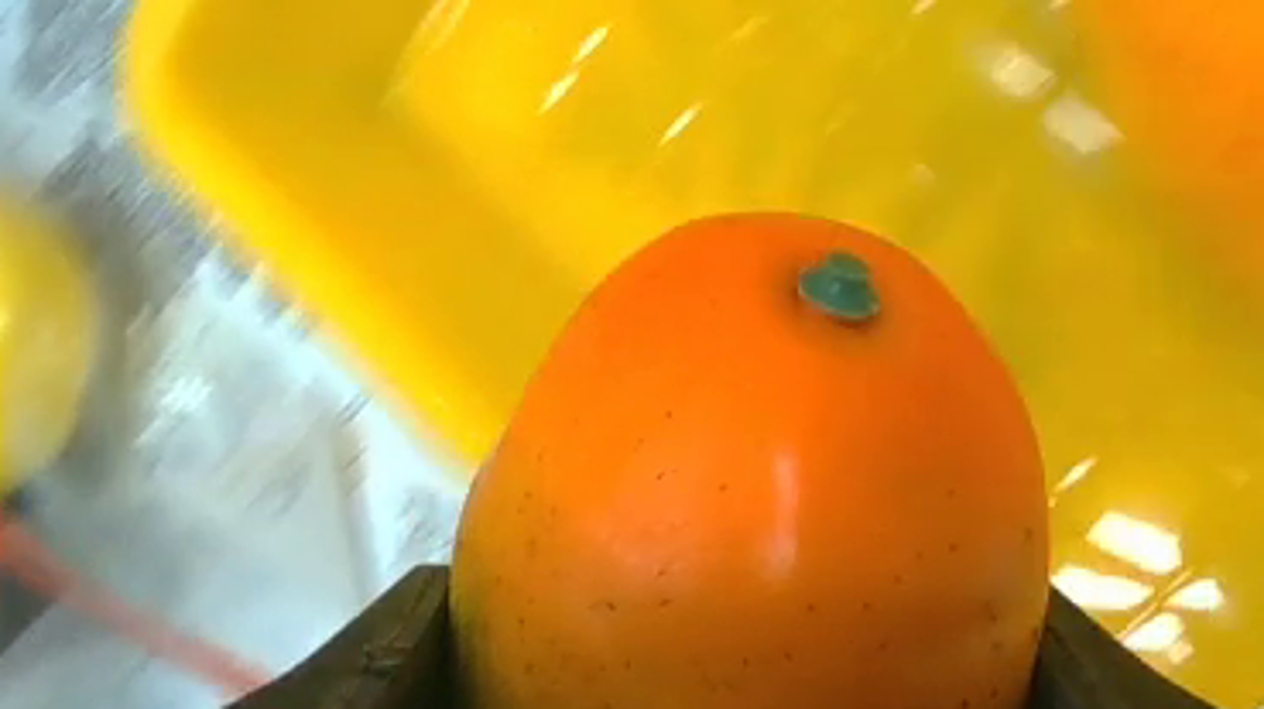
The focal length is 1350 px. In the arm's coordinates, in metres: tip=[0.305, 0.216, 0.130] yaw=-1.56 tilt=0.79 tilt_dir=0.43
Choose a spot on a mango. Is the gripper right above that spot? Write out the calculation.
Mango: at (755, 614)
Going straight down, the gripper lands at: (732, 599)
Gap right in the picture ≈ 0.021 m
Gap up in the picture ≈ 0.014 m
Picture right, in the arm's axes = (cos(yaw), sin(yaw)) = (cos(-1.56), sin(-1.56)) = (0.011, -1.000)
Picture up, in the arm's axes = (-sin(yaw), cos(yaw)) = (1.000, 0.011)
Move = gap right · picture right + gap up · picture up = 0.021 · (0.011, -1.000) + 0.014 · (1.000, 0.011) = (0.014, -0.021) m
New position = tip + move = (0.305, 0.216) + (0.014, -0.021) = (0.319, 0.195) m
Length of the move = √(0.014² + (-0.021)²) = 0.025 m
Lined up (within 0.02 m)? 0.025 ≥ 0.02, so no
